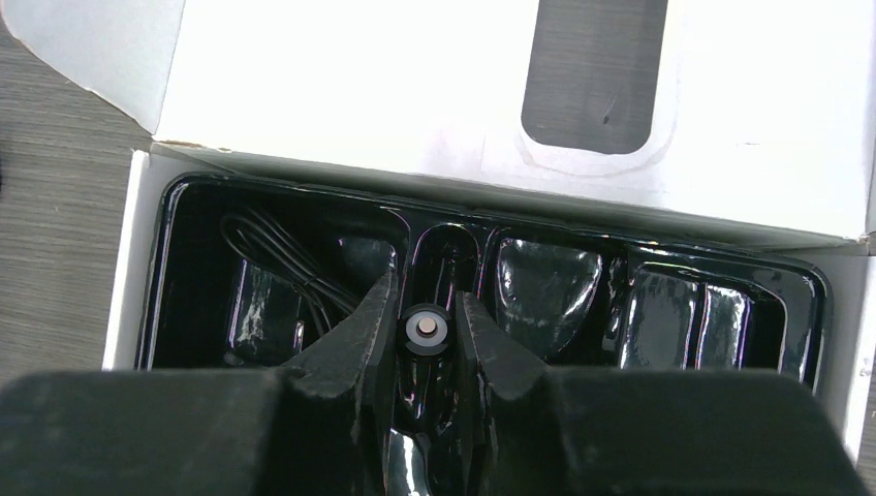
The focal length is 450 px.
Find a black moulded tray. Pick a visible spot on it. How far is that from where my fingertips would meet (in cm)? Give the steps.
Where the fingertips would meet: at (431, 300), depth: about 14.9 cm
Black moulded tray: at (606, 297), depth: about 17.2 cm
Forward = object depth - fingertip depth = 17.2 - 14.9 = 2.3 cm
Right of the fingertips: about 6.7 cm
Down from the fingertips: about 0.2 cm
Distance = sqrt(forward^2 + right^2 + down^2) = sqrt(2.3^2 + 6.7^2 + 0.2^2) = 7.1 cm
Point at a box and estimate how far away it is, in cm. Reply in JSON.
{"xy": [348, 93], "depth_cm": 16.9}
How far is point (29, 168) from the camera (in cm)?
25.6
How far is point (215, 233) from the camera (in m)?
0.203
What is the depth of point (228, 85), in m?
0.175
